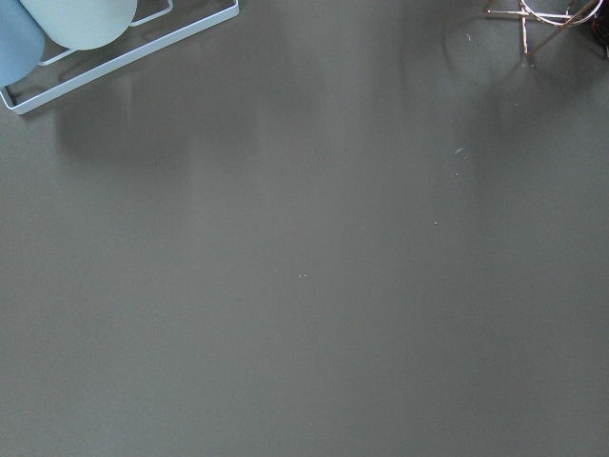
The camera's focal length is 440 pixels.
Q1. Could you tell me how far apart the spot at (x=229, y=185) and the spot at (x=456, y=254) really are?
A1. 0.22 metres

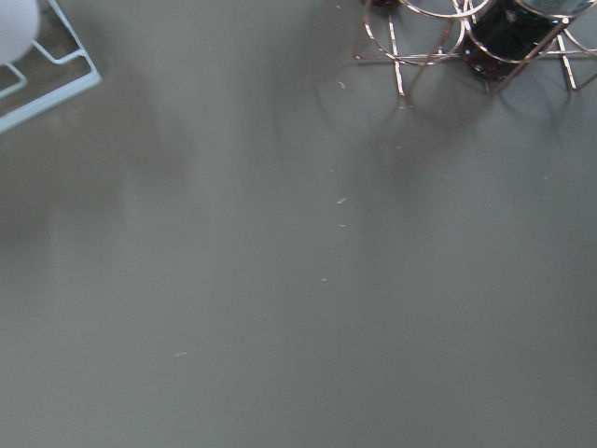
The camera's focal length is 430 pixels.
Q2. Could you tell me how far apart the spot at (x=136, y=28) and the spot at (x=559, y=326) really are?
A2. 0.48 metres

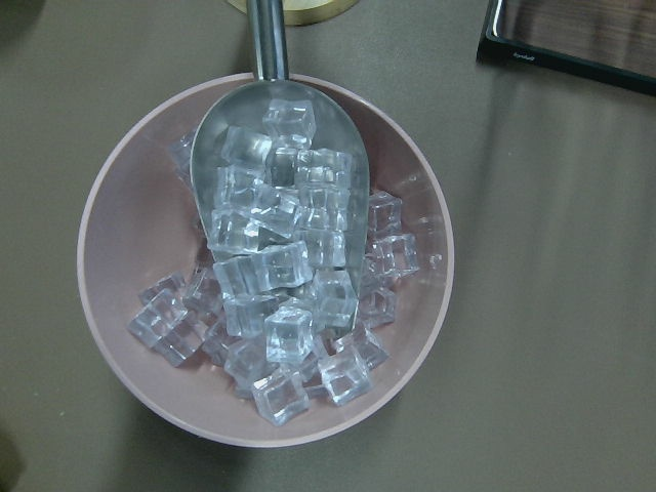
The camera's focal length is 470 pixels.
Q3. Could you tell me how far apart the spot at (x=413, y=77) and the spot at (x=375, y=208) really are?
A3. 0.13 metres

